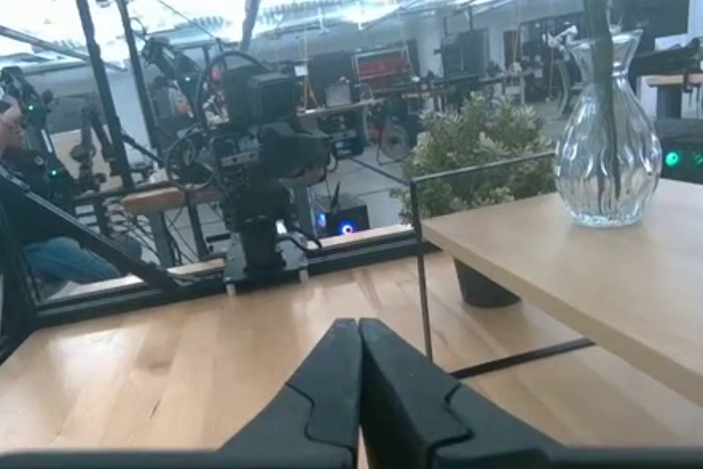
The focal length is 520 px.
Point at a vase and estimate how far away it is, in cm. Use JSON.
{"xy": [608, 163], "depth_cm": 30.5}
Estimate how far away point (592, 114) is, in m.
0.307
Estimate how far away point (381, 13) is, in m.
4.021
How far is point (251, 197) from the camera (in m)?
0.726
